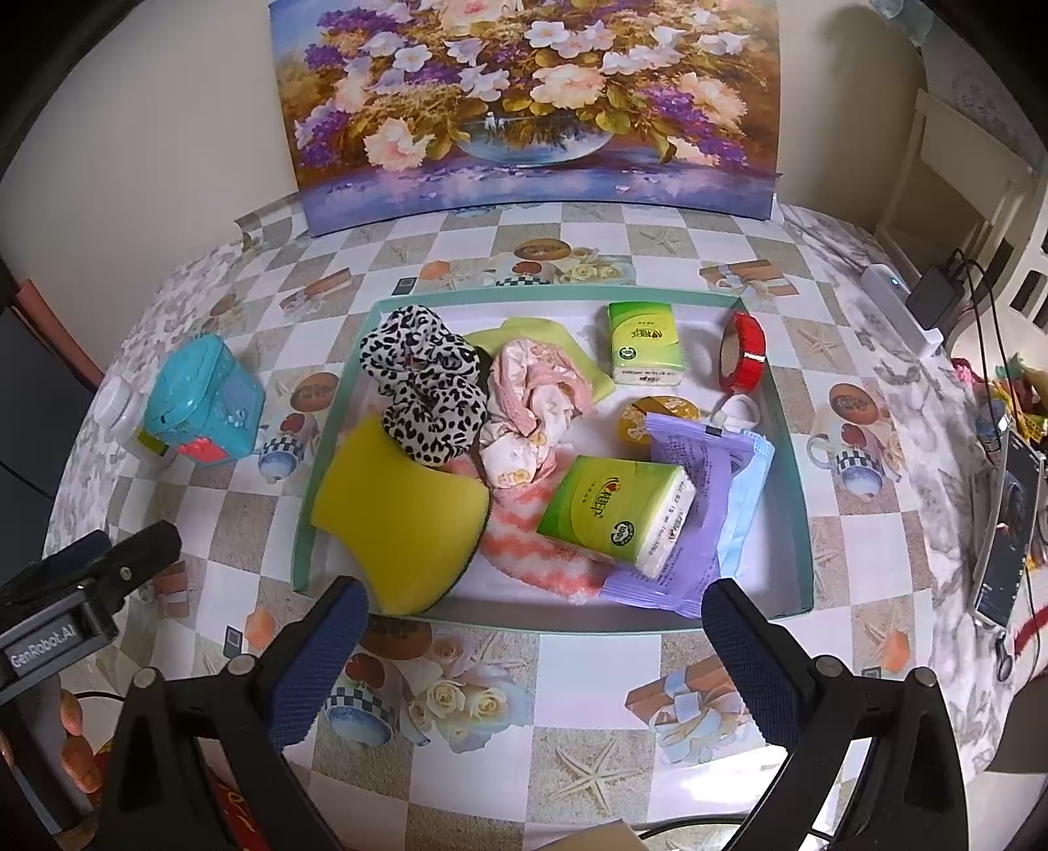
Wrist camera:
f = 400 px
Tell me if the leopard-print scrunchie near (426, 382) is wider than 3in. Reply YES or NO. NO.
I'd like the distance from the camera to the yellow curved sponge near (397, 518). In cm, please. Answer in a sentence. The yellow curved sponge near (397, 518) lies at roughly 18.5cm from the camera.
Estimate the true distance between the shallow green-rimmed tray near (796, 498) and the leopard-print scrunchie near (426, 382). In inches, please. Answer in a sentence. Taking depth into account, the shallow green-rimmed tray near (796, 498) and the leopard-print scrunchie near (426, 382) are 8.7in apart.
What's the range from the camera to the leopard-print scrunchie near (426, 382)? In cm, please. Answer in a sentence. The leopard-print scrunchie near (426, 382) sits 20.8cm from the camera.
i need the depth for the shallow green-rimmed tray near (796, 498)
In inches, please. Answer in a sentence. The shallow green-rimmed tray near (796, 498) lies at roughly 7.8in from the camera.
